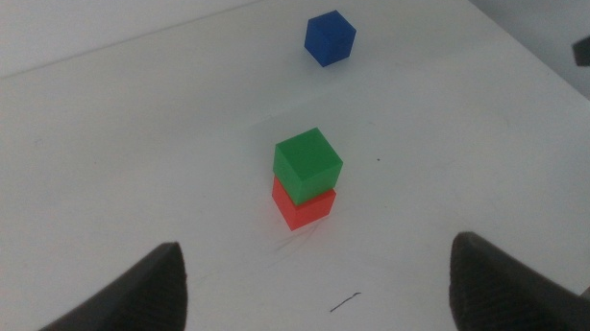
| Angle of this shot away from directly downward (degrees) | 34 |
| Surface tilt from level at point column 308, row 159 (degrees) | 2 |
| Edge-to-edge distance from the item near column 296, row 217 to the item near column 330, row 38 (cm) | 22.3 |
